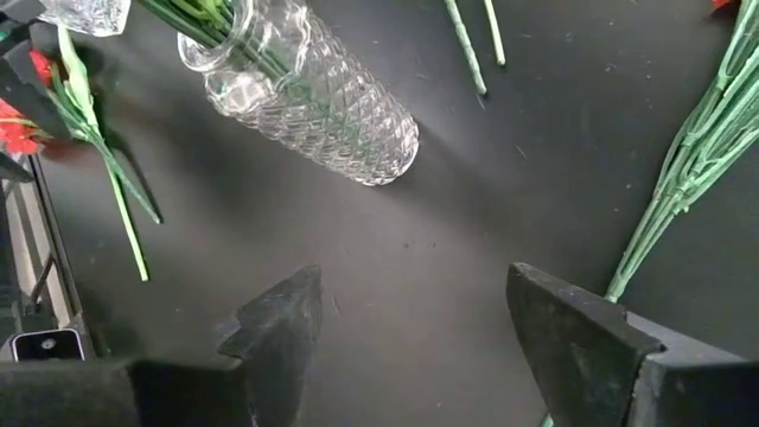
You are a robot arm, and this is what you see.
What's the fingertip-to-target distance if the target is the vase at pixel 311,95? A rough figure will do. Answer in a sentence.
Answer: The Euclidean distance from the gripper fingertips to the vase at pixel 311,95 is 83 millimetres.
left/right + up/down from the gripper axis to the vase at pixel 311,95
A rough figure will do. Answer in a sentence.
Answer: The in-plane displacement from the gripper axis to the vase at pixel 311,95 amounts to 39 millimetres to the left and 46 millimetres up.
